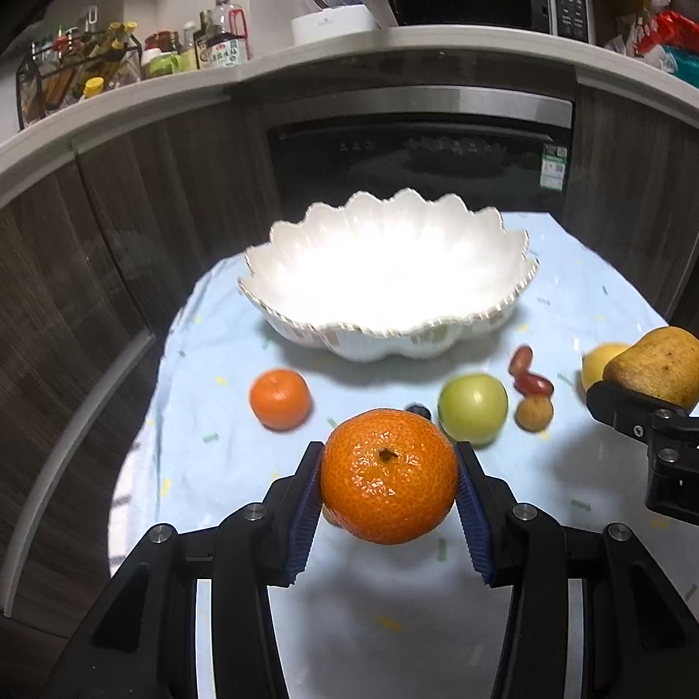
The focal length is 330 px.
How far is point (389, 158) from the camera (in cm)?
53.0
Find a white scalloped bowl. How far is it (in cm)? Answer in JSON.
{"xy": [366, 280], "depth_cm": 36.3}
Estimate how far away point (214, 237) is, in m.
0.546
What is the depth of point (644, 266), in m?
0.504
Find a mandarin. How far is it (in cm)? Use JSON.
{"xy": [387, 464], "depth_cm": 9.1}
